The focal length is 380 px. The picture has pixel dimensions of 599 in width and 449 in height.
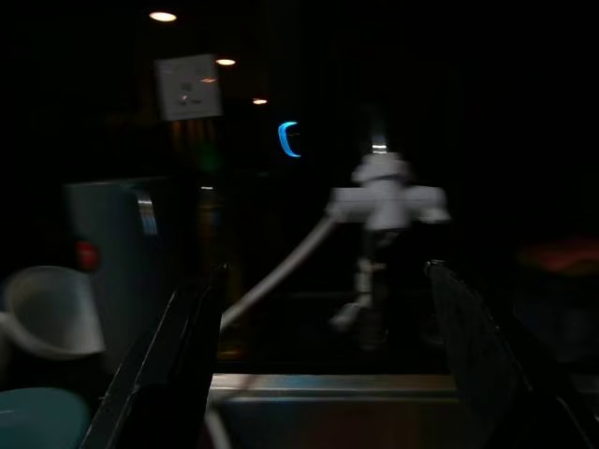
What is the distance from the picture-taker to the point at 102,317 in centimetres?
44.9

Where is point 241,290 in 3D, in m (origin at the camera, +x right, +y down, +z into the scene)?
(-0.079, 0.095, 0.490)

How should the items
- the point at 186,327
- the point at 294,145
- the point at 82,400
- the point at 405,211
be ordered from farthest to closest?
the point at 294,145
the point at 82,400
the point at 405,211
the point at 186,327

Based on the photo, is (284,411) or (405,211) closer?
(405,211)

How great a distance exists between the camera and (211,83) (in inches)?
20.48

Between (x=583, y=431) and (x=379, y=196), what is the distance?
0.238 metres

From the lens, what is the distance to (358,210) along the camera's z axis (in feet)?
0.948

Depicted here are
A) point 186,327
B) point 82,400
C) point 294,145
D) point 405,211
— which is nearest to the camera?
point 186,327

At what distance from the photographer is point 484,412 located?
0.074 m

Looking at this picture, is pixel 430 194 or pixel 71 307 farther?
pixel 71 307

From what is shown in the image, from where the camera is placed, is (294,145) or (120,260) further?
(294,145)

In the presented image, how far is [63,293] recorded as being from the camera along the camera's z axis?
537 millimetres

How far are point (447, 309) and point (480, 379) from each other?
20mm

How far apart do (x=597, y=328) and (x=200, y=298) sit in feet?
1.715

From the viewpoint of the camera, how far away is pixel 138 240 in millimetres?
429

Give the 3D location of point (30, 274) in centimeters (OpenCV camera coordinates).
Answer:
(-36.6, 7.6, 49.8)

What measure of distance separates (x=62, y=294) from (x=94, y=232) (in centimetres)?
18.6

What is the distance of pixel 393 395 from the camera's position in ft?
1.442

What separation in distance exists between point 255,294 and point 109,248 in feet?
0.569

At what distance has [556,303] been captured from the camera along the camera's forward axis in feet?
1.426

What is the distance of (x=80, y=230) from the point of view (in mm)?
425

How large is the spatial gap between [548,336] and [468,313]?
46.8cm

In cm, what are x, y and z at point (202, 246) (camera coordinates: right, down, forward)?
(-12.5, 3.6, 46.8)
